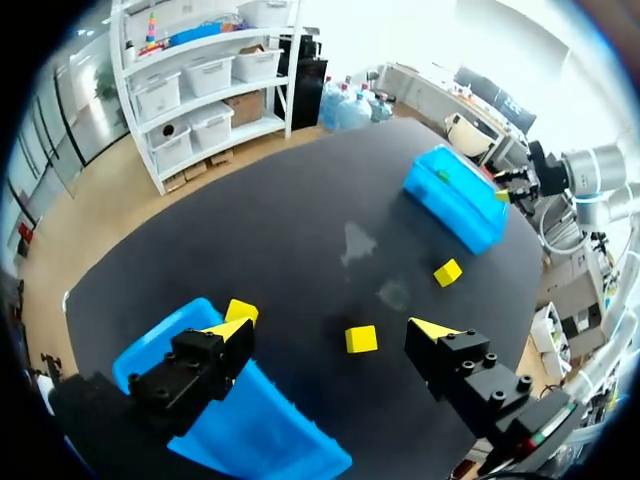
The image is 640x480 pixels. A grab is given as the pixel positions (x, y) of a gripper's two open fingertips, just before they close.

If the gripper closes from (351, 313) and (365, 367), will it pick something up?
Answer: Yes

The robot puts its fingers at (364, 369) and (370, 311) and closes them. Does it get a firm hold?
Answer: Yes

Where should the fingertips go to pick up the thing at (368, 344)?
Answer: [[338, 342], [377, 338]]

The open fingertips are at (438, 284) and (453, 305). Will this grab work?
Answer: No

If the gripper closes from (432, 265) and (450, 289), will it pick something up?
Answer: Yes

